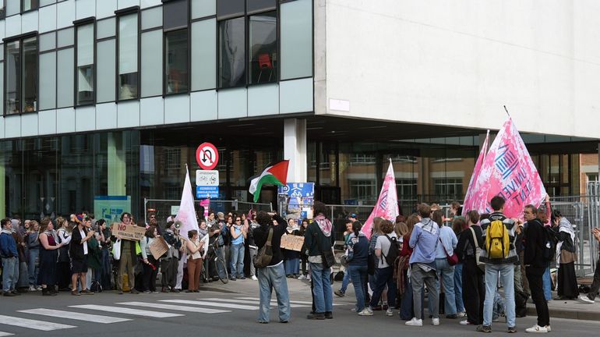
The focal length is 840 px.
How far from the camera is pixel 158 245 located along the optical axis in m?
20.5

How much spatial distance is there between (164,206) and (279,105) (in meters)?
5.10

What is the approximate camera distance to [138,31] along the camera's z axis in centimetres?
3122

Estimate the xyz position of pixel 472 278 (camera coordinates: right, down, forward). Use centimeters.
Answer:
(287, 182, 1391)

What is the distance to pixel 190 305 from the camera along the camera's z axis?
17047 mm

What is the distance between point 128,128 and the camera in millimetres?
31766

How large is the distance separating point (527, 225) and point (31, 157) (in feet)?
93.4

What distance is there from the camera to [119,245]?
20.7 metres

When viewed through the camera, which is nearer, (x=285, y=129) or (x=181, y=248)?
(x=181, y=248)

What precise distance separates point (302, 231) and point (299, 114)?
4.41 m

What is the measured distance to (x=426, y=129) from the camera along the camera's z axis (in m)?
31.9

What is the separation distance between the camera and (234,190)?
34.4m

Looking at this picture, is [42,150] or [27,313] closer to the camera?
[27,313]

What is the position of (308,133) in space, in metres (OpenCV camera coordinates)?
(0.35, -1.37, 33.00)

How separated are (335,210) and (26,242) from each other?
10.2 m

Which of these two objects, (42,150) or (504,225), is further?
(42,150)

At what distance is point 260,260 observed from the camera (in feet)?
45.6

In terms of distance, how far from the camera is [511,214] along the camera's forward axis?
14250mm

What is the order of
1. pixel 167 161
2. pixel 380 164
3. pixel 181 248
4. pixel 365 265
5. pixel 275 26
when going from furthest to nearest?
pixel 380 164 > pixel 167 161 > pixel 275 26 > pixel 181 248 > pixel 365 265

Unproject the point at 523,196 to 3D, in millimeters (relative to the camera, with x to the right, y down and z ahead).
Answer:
(3826, 487, 14352)

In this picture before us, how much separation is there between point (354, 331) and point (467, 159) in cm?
2652

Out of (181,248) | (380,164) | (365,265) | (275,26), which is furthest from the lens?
(380,164)

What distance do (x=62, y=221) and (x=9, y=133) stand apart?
1836cm
